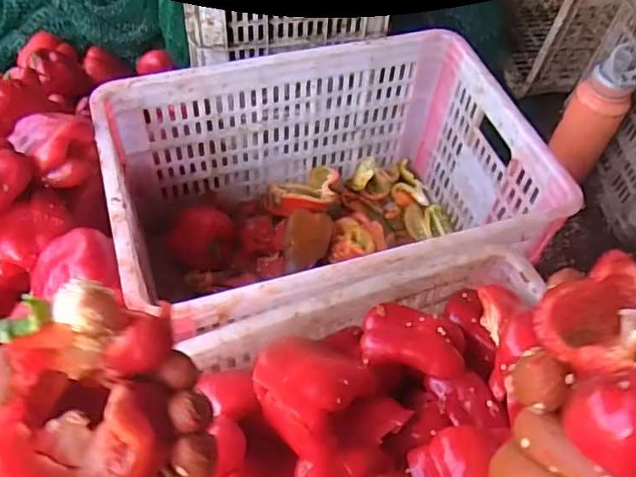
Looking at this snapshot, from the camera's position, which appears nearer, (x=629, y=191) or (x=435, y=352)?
(x=435, y=352)

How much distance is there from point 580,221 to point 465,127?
34.3 centimetres

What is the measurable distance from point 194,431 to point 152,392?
0.088 ft

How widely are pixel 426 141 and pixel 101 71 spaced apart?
592 mm

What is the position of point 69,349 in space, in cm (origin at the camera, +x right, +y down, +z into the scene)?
(-10.9, 4.9, 26.0)

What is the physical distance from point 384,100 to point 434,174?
0.163 m

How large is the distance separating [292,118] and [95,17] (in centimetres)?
48.4

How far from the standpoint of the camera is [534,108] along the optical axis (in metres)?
1.162

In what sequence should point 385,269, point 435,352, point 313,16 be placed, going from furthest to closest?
1. point 313,16
2. point 385,269
3. point 435,352

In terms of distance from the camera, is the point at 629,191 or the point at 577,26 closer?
the point at 629,191

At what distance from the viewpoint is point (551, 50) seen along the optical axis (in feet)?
3.503

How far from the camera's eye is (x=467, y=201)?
902mm

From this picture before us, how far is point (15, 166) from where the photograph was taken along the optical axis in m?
0.637

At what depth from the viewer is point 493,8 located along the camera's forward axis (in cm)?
108.8

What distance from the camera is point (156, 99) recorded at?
2.526 feet

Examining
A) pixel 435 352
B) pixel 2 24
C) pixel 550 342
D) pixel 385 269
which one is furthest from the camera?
pixel 2 24

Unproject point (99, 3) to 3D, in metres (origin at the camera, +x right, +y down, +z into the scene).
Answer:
(-0.402, -0.432, 1.086)

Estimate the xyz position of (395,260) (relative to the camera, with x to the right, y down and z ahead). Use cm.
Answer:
(8.0, 2.2, 61.2)

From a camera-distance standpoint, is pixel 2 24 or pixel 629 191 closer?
pixel 629 191

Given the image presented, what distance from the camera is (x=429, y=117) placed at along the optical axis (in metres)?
0.963

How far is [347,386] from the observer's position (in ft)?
1.635

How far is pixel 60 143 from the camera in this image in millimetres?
664

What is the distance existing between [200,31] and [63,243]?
47.7cm
